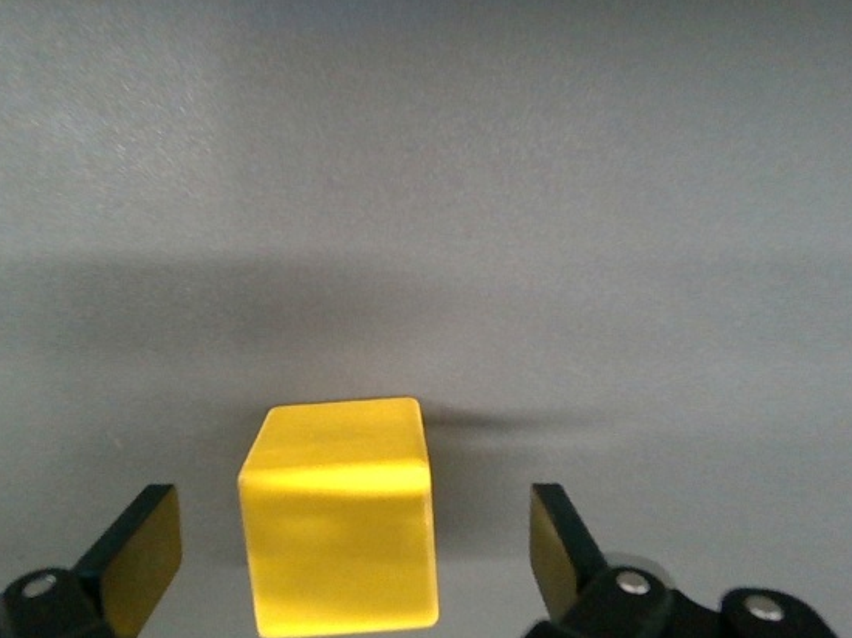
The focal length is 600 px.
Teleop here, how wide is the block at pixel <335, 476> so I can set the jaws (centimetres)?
~4.9 cm.

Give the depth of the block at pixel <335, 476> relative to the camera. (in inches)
~6.1 in.

